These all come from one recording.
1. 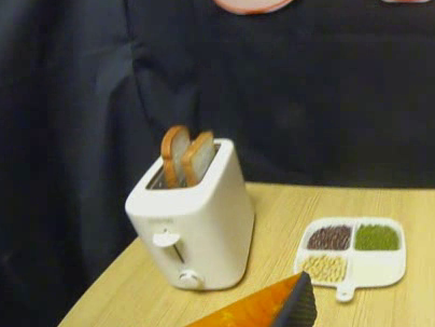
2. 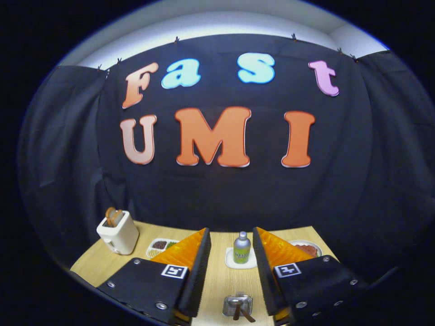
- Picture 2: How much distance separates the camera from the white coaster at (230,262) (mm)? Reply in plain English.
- The scene depth at the white coaster at (230,262) is 450 mm.
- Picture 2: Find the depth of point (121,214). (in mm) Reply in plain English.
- Looking through the camera, point (121,214) is about 520 mm away.
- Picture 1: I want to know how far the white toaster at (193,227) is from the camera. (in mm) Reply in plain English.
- The picture puts the white toaster at (193,227) at a depth of 415 mm.
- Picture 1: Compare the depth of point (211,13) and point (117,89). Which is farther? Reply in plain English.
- Given point (211,13) and point (117,89), the farther one from the lens is point (117,89).
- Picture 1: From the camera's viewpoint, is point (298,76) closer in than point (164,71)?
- Yes
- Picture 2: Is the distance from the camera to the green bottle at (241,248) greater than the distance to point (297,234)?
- No
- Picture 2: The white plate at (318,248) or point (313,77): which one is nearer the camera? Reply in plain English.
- Out of the white plate at (318,248) and point (313,77), closest to the camera is the white plate at (318,248).
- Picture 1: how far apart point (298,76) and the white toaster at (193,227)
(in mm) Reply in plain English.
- In the real scene, point (298,76) and the white toaster at (193,227) are separated by 455 mm, point to point.
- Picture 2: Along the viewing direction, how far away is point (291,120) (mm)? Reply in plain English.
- The estimated depth of point (291,120) from the camera is 559 mm.
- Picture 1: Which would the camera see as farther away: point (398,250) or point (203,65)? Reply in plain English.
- Ranking point (398,250) and point (203,65) by depth, the farther comes out as point (203,65).
